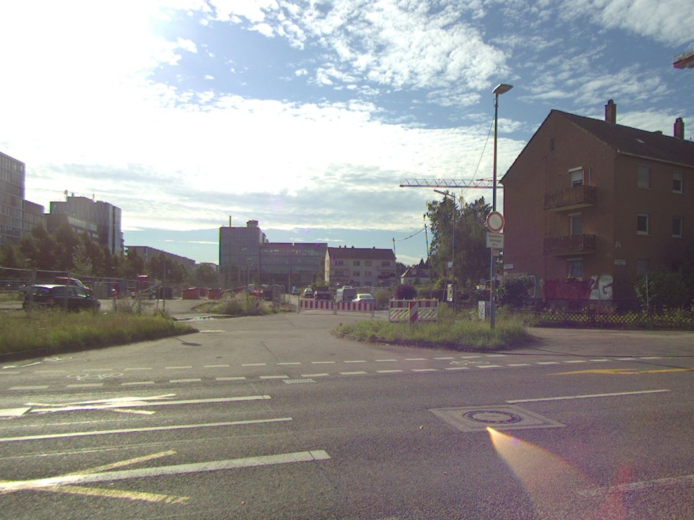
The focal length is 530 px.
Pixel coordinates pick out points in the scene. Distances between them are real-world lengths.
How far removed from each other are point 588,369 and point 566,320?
13.3m

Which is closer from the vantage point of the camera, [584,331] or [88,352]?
[88,352]

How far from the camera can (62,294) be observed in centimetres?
1999

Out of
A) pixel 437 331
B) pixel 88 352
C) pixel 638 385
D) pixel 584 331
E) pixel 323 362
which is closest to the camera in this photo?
pixel 638 385

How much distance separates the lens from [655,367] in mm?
9870

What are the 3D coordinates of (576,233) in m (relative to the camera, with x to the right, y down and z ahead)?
(13.84, -1.53, 31.52)

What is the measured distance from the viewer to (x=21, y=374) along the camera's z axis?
8984 millimetres

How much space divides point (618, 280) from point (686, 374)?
2388 cm

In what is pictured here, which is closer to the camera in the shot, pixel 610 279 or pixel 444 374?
pixel 444 374

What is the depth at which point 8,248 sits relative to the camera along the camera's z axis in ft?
250

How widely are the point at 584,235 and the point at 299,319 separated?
18.1 meters

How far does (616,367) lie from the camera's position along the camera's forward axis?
32.3 feet

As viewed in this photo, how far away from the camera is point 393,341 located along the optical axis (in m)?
15.1

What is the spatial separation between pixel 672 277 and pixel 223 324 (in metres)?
22.9

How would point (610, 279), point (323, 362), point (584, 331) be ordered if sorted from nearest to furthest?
point (323, 362)
point (584, 331)
point (610, 279)

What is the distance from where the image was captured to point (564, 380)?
329 inches

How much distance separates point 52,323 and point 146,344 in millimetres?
2374

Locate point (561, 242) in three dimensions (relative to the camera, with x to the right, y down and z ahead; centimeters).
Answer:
(1335, -103, 3256)

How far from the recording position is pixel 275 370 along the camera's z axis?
32.0 ft

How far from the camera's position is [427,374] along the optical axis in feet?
29.7

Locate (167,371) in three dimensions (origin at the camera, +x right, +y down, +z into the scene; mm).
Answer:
(-3278, 1966, 9663)

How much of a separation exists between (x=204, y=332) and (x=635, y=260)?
1037 inches

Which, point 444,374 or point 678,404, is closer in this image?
point 678,404
